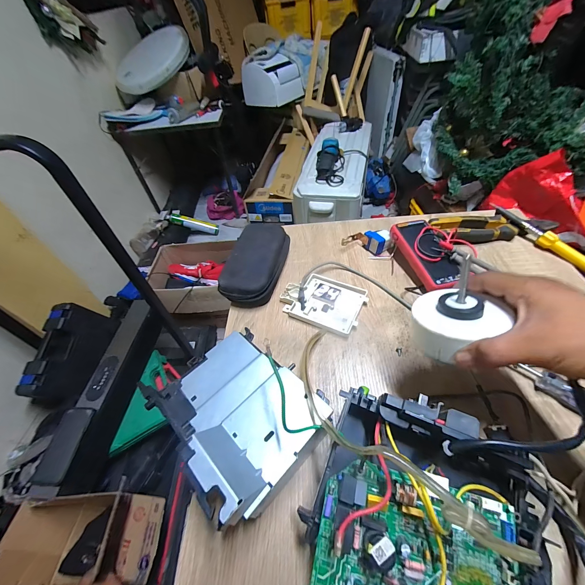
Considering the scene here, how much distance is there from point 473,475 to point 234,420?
0.835 feet

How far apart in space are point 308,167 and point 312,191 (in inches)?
5.51

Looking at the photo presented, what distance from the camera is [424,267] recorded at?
450mm

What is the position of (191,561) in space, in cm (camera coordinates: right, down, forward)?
(-10.1, 27.0, 26.9)

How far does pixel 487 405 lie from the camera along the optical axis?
0.323 m

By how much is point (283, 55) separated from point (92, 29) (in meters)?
0.966

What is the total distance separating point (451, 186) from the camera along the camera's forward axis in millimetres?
1042

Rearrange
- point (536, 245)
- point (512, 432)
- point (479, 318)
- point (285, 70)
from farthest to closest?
1. point (285, 70)
2. point (536, 245)
3. point (512, 432)
4. point (479, 318)

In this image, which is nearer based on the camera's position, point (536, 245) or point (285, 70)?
point (536, 245)

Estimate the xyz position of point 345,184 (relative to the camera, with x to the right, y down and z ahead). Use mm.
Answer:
(209, -424, 1053)

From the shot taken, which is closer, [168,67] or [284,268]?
[284,268]

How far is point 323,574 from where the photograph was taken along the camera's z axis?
0.756 feet

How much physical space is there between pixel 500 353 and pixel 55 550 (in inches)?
37.89

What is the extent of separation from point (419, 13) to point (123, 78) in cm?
153.6

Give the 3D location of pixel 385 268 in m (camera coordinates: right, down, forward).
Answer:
(0.173, -0.045, 0.502)

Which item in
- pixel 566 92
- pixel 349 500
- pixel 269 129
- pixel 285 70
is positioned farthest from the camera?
pixel 269 129

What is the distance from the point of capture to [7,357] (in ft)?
2.711

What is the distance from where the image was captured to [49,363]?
2.696 feet

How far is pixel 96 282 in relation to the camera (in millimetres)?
1181

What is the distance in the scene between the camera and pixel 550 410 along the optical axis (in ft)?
1.072

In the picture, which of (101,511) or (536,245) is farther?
(101,511)

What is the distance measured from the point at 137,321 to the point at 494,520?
92.5cm

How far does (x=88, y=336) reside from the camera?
0.941 m
